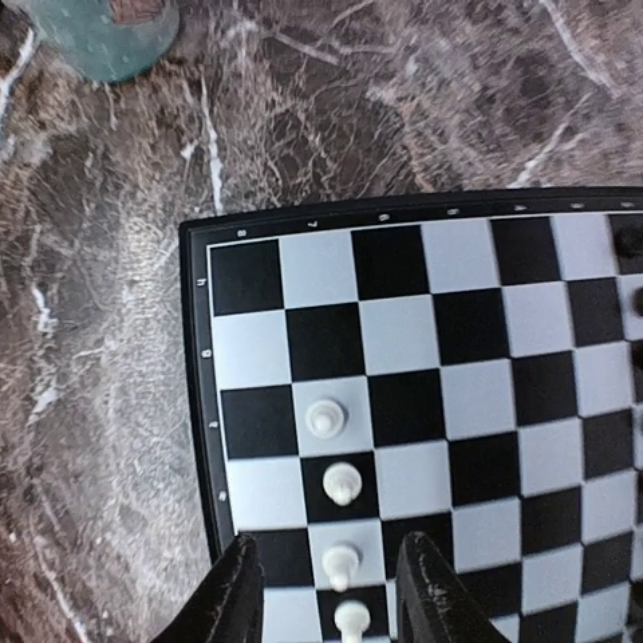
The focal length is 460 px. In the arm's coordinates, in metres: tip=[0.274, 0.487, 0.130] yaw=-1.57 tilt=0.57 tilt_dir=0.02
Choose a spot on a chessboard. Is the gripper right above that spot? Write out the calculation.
Chessboard: pixel (484, 371)
Going straight down, the gripper lands at: (333, 475)
Error right in the image ≈ 0.065 m
Error up in the image ≈ 0.042 m
Image right, in the arm's axes = (cos(yaw), sin(yaw)) = (cos(-1.57), sin(-1.57)) = (0.001, -1.000)
Image up, in the arm's axes = (-sin(yaw), cos(yaw)) = (1.000, 0.001)
Move = error right × image right + error up × image up = 0.065 × (0.001, -1.000) + 0.042 × (1.000, 0.001) = (0.042, -0.065) m
New position = tip + move = (0.274, 0.487) + (0.042, -0.065) = (0.316, 0.422) m
Distance to move = √(0.042² + (-0.065)²) = 0.077 m
Lined up (within 0.02 m)? 0.077 ≥ 0.02, so no
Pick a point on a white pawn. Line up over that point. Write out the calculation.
White pawn: pixel (350, 615)
Going straight down, the gripper lands at: (333, 475)
Error right in the image ≈ 0.007 m
Error up in the image ≈ -0.067 m
Image right, in the arm's axes = (cos(yaw), sin(yaw)) = (cos(-1.57), sin(-1.57)) = (0.001, -1.000)
Image up, in the arm's axes = (-sin(yaw), cos(yaw)) = (1.000, 0.001)
Move = error right × image right + error up × image up = 0.007 × (0.001, -1.000) + (-0.067) × (1.000, 0.001) = (-0.067, -0.007) m
New position = tip + move = (0.274, 0.487) + (-0.067, -0.007) = (0.207, 0.480) m
Distance to move = √((-0.067)² + (-0.007)²) = 0.067 m
Already lined up (within 0.02 m)? 0.067 ≥ 0.02, so no
